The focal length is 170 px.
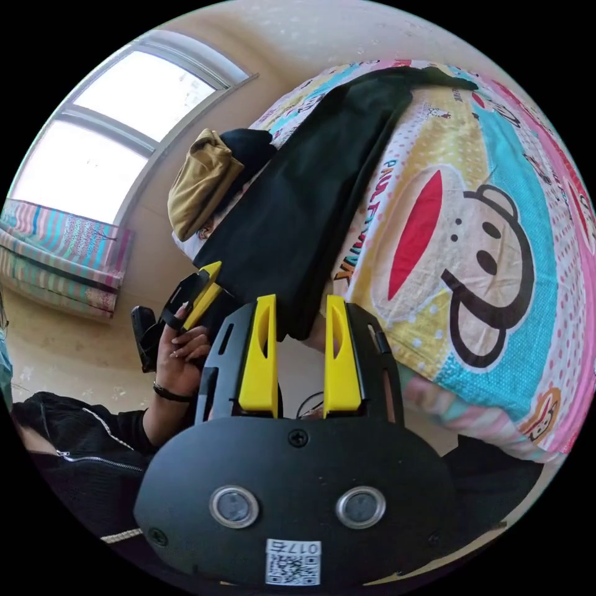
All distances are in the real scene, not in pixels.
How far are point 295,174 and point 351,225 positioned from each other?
0.546ft

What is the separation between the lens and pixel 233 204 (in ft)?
1.200

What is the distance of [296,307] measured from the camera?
0.653 ft

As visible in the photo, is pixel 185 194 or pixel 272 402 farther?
pixel 185 194

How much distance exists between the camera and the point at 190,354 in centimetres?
24.5

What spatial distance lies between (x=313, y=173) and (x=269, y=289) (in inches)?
8.04

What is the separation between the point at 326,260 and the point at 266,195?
0.197 m

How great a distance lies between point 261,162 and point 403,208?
0.381 meters

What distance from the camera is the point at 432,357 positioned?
4.89 inches

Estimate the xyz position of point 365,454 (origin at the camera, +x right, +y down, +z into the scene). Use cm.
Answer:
(2.0, 4.5, 3.8)

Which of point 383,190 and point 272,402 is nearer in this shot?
point 272,402

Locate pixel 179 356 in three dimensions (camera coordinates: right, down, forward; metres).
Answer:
(-0.190, 0.083, 0.231)

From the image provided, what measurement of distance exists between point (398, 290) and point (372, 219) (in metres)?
0.083

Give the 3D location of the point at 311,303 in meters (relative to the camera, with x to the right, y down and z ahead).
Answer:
(0.015, -0.001, 0.200)

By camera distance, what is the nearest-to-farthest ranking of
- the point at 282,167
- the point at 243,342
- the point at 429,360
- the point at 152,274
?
the point at 243,342 < the point at 429,360 < the point at 282,167 < the point at 152,274

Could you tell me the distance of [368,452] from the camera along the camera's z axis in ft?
0.127

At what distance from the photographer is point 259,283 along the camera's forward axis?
235mm

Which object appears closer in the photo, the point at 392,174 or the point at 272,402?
the point at 272,402

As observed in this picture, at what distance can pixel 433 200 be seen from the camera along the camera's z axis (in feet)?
0.455

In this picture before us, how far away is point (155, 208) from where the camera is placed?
78.9cm

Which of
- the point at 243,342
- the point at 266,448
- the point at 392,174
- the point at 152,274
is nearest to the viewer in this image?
the point at 266,448

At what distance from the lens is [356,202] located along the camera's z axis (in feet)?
0.627

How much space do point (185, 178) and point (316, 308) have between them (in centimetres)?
50.1
